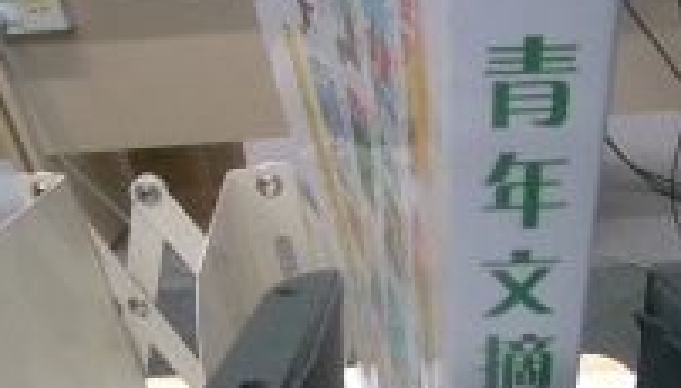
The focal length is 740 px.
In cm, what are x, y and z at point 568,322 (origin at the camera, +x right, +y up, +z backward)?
(2.7, -1.5, -8.4)

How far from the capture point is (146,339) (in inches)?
13.00

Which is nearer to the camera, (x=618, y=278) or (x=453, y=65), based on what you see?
(x=453, y=65)

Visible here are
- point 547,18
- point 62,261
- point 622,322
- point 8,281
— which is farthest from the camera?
point 622,322

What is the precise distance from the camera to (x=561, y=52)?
70mm

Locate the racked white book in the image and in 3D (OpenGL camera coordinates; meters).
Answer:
(507, 210), at (0.018, -0.002, -0.078)

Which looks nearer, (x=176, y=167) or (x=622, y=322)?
(x=622, y=322)

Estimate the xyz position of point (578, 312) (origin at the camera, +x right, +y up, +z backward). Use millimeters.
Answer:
(28, -14, -83)

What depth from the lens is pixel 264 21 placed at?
0.242 metres

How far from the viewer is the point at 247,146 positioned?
2192mm

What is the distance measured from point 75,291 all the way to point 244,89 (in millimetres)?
1245

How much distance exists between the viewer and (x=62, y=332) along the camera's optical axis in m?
0.293

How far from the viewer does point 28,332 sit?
0.899 ft

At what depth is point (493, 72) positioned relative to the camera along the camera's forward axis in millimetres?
71

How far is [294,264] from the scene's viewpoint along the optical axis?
0.297 m

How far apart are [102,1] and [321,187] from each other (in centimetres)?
133.5

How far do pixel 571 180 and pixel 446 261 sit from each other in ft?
0.054

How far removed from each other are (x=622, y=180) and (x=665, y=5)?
2.001ft
